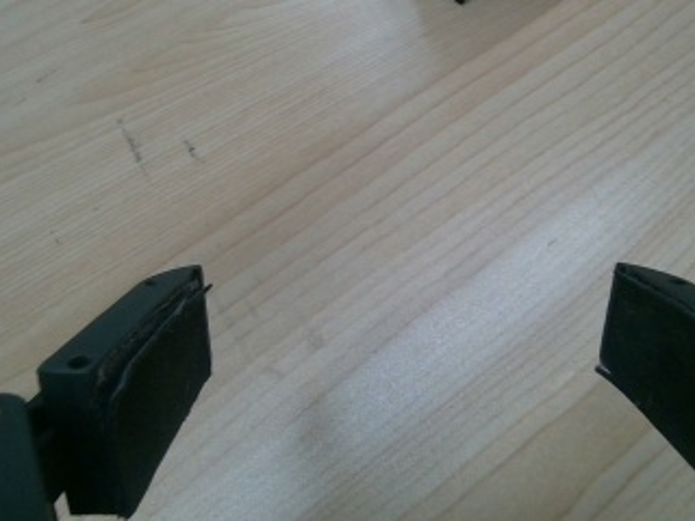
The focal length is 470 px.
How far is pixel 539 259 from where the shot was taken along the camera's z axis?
0.512 ft

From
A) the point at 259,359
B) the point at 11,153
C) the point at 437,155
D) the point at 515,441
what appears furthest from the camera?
the point at 11,153

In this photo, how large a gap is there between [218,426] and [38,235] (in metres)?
0.112

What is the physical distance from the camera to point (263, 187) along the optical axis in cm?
18.4

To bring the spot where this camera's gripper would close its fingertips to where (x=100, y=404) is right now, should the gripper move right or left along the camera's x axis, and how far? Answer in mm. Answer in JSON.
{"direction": "left", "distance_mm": 45}

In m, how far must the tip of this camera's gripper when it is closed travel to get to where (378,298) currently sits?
0.045

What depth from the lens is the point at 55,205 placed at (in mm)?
195

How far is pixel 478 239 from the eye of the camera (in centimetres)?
16.2

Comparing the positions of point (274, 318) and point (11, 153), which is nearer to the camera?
point (274, 318)

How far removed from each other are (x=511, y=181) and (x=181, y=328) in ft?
0.428

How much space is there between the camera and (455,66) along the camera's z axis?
199mm

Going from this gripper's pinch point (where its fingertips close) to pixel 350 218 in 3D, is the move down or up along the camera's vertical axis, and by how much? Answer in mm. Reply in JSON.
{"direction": "up", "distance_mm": 23}

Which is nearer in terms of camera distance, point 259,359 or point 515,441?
point 515,441

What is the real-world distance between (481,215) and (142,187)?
134mm

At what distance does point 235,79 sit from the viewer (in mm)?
213

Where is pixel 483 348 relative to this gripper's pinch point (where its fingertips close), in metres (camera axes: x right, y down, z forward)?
(0.031, 0.020, 0.033)

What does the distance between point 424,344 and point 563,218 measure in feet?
0.217

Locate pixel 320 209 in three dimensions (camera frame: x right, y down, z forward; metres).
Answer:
(-0.010, -0.019, 0.176)

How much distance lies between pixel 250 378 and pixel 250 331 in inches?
0.63

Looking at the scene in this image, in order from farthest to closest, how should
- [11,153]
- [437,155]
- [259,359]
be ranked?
[11,153]
[437,155]
[259,359]

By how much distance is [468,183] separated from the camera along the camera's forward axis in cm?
17.3

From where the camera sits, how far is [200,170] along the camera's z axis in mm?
192

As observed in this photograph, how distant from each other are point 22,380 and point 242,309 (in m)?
0.079

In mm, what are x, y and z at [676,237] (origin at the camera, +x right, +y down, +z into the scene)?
(109, -8, 153)

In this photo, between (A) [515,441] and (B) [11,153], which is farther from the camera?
(B) [11,153]

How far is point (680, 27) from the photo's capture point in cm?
19.1

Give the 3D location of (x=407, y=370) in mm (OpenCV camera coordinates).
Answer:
(19, 34, 146)
